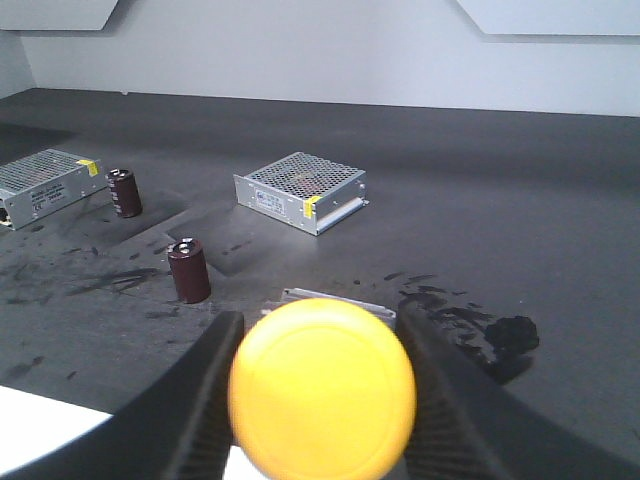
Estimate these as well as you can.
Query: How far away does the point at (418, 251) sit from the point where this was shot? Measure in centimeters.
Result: Roughly 50.2cm.
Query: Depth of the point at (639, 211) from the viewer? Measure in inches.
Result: 21.9in, roughly.
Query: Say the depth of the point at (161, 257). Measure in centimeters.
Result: Somewhere near 50.9cm.
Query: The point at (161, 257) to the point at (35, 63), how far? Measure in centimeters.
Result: Close to 87.1cm.
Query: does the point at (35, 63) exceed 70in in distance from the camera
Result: No.
